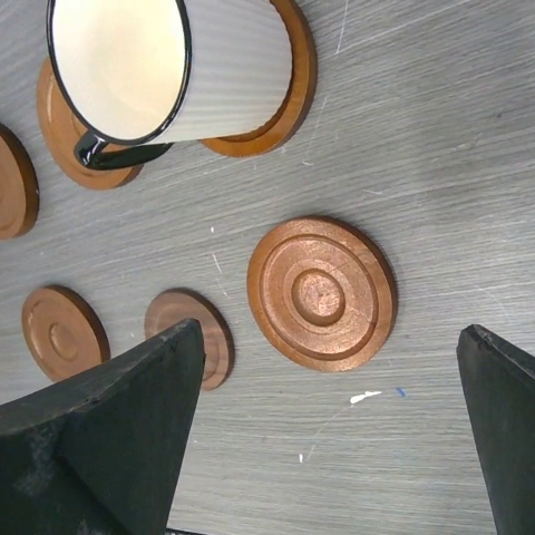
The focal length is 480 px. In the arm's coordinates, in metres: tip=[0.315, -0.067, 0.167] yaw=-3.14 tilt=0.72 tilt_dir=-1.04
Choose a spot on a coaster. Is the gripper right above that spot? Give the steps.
Coaster: at (320, 279)
Going straight down, the gripper lands at: (440, 239)
Offset right in the picture ≈ -0.078 m
Offset up in the picture ≈ -0.033 m
Picture right, in the arm's axes = (cos(yaw), sin(yaw)) = (cos(-3.14), sin(-3.14)) = (-1.000, -0.002)
Picture up, in the arm's axes = (-sin(yaw), cos(yaw)) = (0.002, -1.000)
Move = offset right · picture right + offset up · picture up = -0.078 · (-1.000, -0.002) + (-0.033) · (0.002, -1.000) = (0.078, 0.033) m
Target = tip + move = (0.315, -0.067) + (0.078, 0.033) = (0.393, -0.034) m
Length of the move = √(0.078² + 0.033²) = 0.085 m
Lined up (within 0.02 m)? 0.085 ≥ 0.02, so no
